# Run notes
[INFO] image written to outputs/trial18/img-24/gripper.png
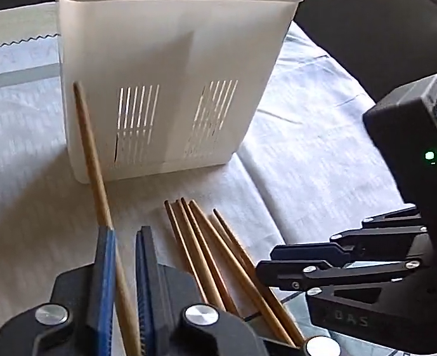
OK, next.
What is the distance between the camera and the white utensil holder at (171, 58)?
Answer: 209 mm
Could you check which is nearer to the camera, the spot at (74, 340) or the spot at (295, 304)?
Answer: the spot at (74, 340)
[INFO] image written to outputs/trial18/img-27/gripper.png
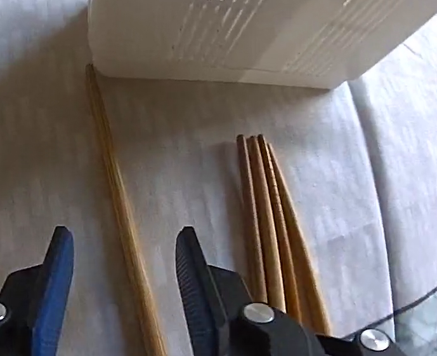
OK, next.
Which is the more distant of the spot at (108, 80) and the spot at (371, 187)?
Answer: the spot at (371, 187)
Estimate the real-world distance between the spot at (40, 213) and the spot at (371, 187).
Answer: 160 mm
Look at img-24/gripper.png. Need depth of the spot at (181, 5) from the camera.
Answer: 182 mm
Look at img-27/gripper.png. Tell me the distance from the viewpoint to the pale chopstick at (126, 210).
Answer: 146 mm
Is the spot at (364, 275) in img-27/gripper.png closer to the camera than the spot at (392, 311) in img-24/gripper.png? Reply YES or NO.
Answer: NO
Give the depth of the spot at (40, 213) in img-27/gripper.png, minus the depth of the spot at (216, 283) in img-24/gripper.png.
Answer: -123 mm
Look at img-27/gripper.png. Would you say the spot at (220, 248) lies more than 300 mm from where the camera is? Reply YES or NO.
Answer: NO
